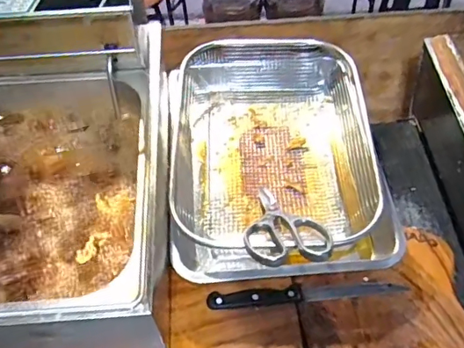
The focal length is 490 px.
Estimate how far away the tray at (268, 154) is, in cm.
70.3
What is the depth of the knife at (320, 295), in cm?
62.1
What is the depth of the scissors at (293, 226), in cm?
61.6
